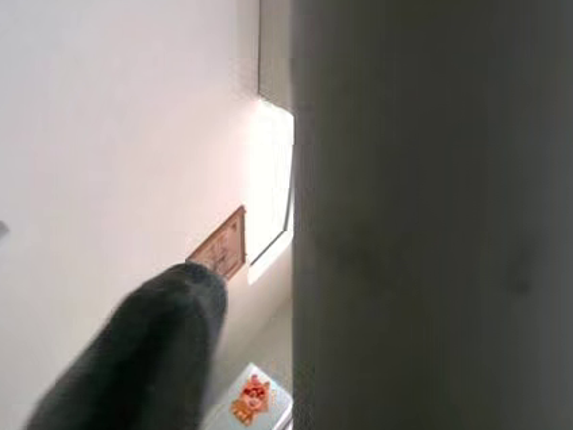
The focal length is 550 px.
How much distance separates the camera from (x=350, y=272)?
0.194ft

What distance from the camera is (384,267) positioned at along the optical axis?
0.06 metres

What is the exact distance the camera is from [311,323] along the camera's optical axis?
66 millimetres

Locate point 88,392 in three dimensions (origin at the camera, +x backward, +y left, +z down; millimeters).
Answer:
(-71, 25, 22)

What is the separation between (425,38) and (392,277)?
0.077 feet

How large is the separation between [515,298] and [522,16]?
2.6cm

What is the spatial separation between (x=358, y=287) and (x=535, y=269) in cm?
1.8

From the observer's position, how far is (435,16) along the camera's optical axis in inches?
1.77

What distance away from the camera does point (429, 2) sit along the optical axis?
0.147ft

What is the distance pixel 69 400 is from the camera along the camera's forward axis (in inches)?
2.73

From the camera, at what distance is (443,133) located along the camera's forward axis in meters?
0.05

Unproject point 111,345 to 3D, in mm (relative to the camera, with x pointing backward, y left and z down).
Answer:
(-77, 24, 18)

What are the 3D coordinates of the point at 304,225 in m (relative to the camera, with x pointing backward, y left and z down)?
(-0.064, -0.002, 0.001)

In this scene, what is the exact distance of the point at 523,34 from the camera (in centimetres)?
4.4

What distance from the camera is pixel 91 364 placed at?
0.243ft
